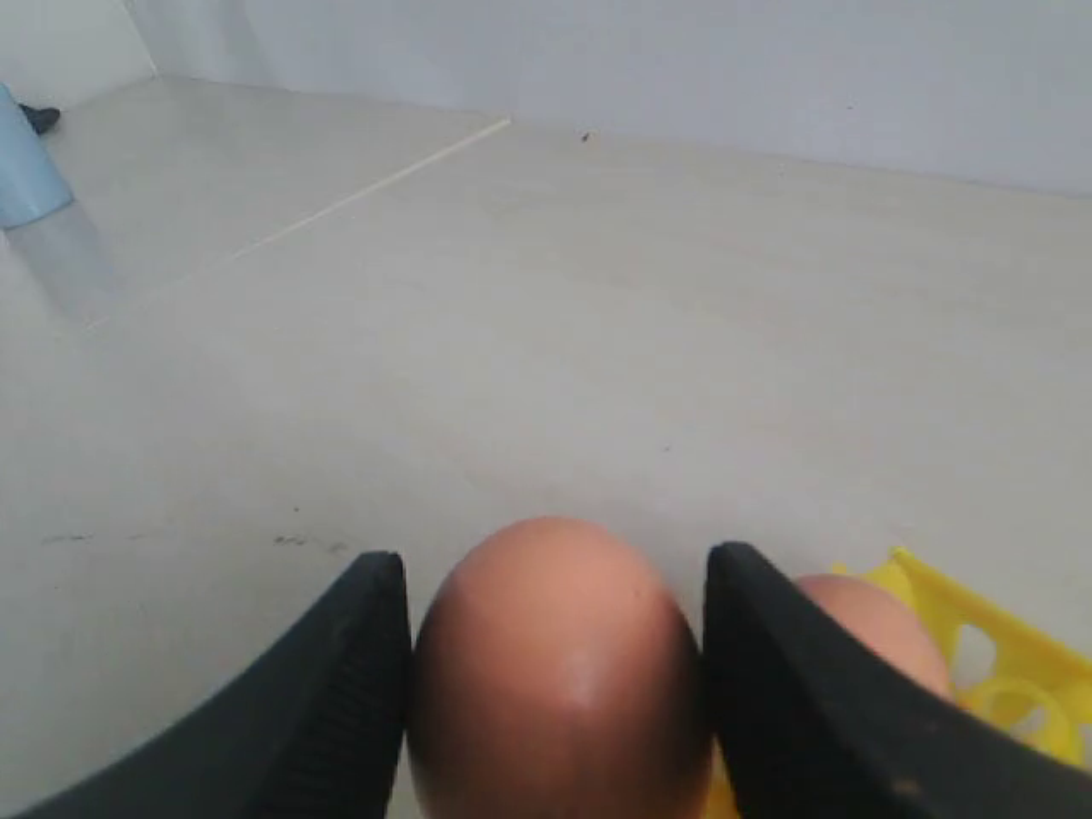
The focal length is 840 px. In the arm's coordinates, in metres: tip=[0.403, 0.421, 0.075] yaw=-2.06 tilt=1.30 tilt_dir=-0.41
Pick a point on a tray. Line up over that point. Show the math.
Tray: pixel (1009, 669)
Where the gripper would land: (554, 610)
Offset right in the image ≈ 0.077 m
Offset up in the image ≈ 0.027 m (measured in the arm's xy plane; from this camera angle, the point appears below the landing spot)
Image right, in the arm's axes = (cos(yaw), sin(yaw)) = (cos(-2.06), sin(-2.06)) = (-0.470, -0.883)
Image up, in the arm's axes = (-sin(yaw), cos(yaw)) = (0.883, -0.470)
Move = offset right × image right + offset up × image up = 0.077 × (-0.470, -0.883) + 0.027 × (0.883, -0.470) = (-0.012, -0.081) m
Goal = tip + move = (0.403, 0.421) + (-0.012, -0.081) = (0.391, 0.340) m
Distance to move = √((-0.012)² + (-0.081)²) = 0.082 m
Lined up to begin with (within 0.02 m)? 0.082 ≥ 0.02, so no
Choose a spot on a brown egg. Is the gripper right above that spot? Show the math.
Brown egg: pixel (562, 662)
Where the gripper would land: (554, 610)
Offset right in the image ≈ 0.004 m
Offset up in the image ≈ -0.015 m
Image right, in the arm's axes = (cos(yaw), sin(yaw)) = (cos(-2.06), sin(-2.06)) = (-0.470, -0.883)
Image up, in the arm's axes = (-sin(yaw), cos(yaw)) = (0.883, -0.470)
Move = offset right × image right + offset up × image up = 0.004 × (-0.470, -0.883) + (-0.015) × (0.883, -0.470) = (-0.015, 0.004) m
Goal = tip + move = (0.403, 0.421) + (-0.015, 0.004) = (0.388, 0.425) m
Distance to move = √((-0.015)² + 0.004²) = 0.016 m
Lined up (within 0.02 m)? 0.016 < 0.02, so yes
